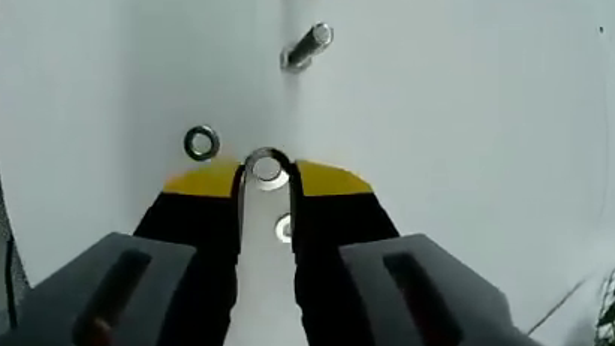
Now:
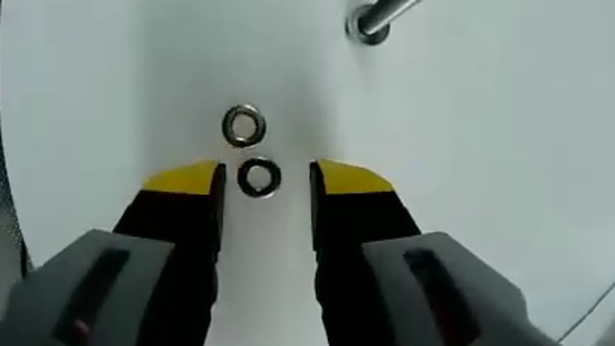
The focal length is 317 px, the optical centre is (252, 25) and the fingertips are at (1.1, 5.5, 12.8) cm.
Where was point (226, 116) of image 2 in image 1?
[188, 134]
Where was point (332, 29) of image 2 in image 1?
[274, 62]
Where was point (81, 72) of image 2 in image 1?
[67, 89]
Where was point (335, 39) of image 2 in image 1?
[274, 70]
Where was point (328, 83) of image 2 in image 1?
[267, 107]
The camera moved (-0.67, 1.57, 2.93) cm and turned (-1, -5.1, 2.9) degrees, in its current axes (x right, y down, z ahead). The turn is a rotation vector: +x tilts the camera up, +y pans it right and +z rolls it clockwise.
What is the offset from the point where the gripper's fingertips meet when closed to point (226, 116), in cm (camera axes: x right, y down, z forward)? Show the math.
Match in image 1: (188, 134)
Lens distortion: too large to triangulate
Estimated depth ≈ 13.5 cm
Right of the camera = (x − centre x) × depth ÷ focal length = (226 − 252) × 13.5 ÷ 317 = -1.1 cm
Down from the camera = (y − centre y) × depth ÷ focal length = (116 − 25) × 13.5 ÷ 317 = 3.9 cm
From the fingertips = (right, down, depth) − fingertips = (-1.1, 3.9, 13.5) − (1.1, 5.5, 12.8) = (-2.2, -1.6, 0.7) cm
Would closing now pinch that exact spot? maybe
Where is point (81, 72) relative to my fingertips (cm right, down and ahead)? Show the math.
Match in image 1: (67, 89)
Lens distortion: too large to triangulate
Estimated depth ≈ 14.5 cm
Right of the camera ≈ -8.8 cm
Down from the camera ≈ 2.4 cm
From the fingertips = (right, down, depth) − fingertips = (-8.8, 2.4, 14.5) − (1.1, 5.5, 12.8) = (-9.9, -3.1, 1.7) cm
Would closing now pinch that exact spot? no
